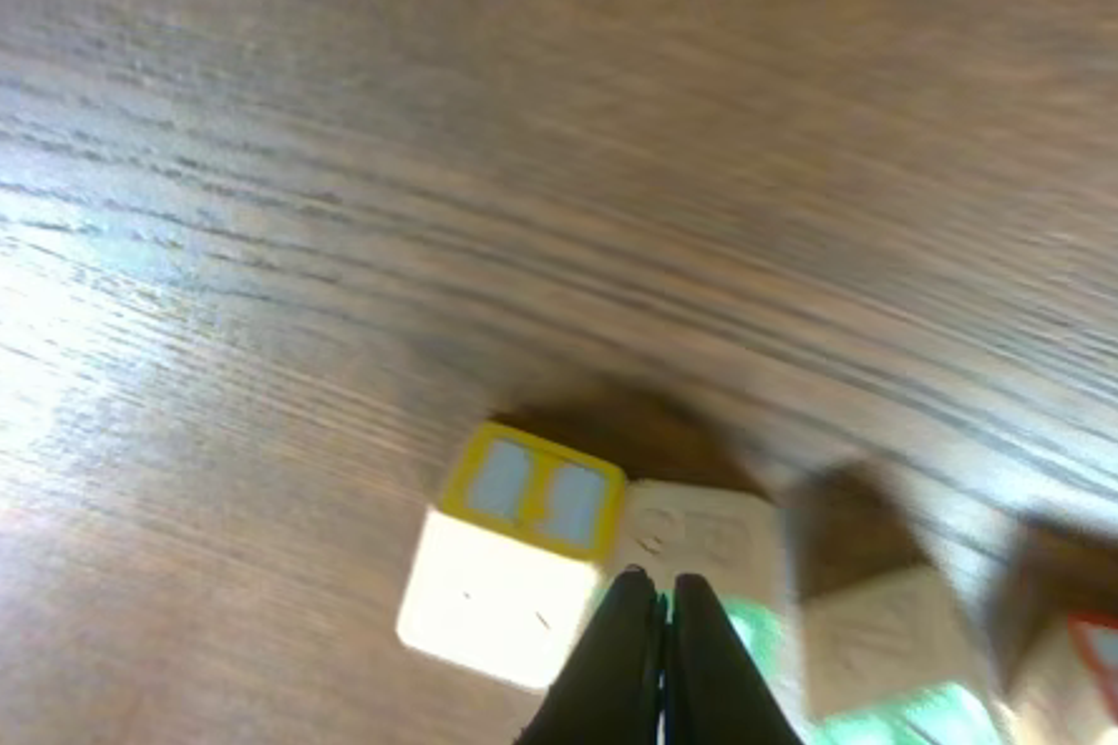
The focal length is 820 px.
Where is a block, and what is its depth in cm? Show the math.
Position in the image: (517, 539)
Edge pixels: (471, 669), (550, 441)
Apparent size = √((550 - 471)² + (669 - 441)²) = 241 px
True size ≈ 4.2 cm
Distance = focal length · true size / apparent size = 820 · 4.2 / 241 = 14.3 cm
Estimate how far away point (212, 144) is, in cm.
14.3
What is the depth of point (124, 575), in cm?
18.6
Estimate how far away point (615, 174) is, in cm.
13.8
